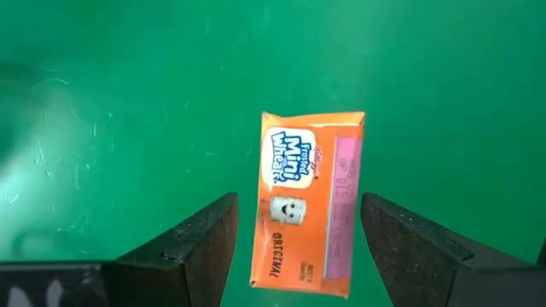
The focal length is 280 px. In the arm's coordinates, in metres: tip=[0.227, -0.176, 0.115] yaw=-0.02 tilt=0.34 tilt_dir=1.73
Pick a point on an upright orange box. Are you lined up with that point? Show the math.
Upright orange box: pixel (309, 205)
Going straight down, the gripper lands at: (300, 204)
Error right in the picture: about 0.003 m
Error up in the picture: about 0.000 m
Picture right, in the arm's axes = (cos(yaw), sin(yaw)) = (cos(-0.02), sin(-0.02)) = (1.000, -0.020)
Picture up, in the arm's axes = (-sin(yaw), cos(yaw)) = (0.020, 1.000)
Move = error right * picture right + error up * picture up = 0.003 * (1.000, -0.020) + 0.000 * (0.020, 1.000) = (0.003, 0.000) m
Goal = tip + move = (0.227, -0.176) + (0.003, 0.000) = (0.230, -0.176) m
Length of the move = sqrt(0.003^2 + 0.000^2) = 0.003 m
Lined up (within 0.02 m)? 0.003 < 0.02, so yes
